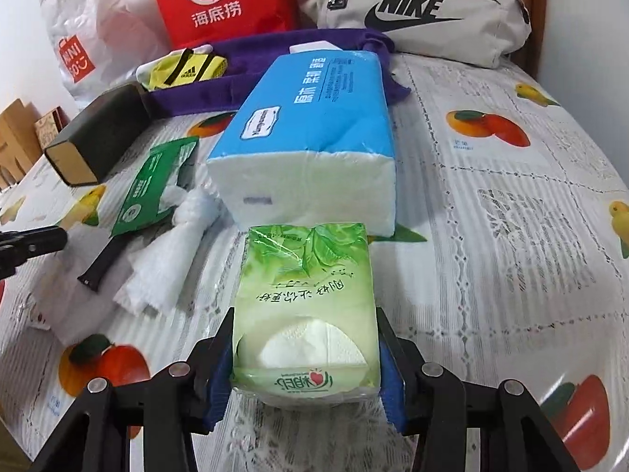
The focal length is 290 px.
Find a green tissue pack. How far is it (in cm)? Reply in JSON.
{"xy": [305, 323], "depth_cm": 9.6}
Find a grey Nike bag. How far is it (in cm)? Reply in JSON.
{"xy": [417, 13], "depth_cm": 28.8}
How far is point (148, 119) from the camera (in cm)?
29.3
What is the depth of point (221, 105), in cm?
27.3
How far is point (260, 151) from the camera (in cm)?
12.0
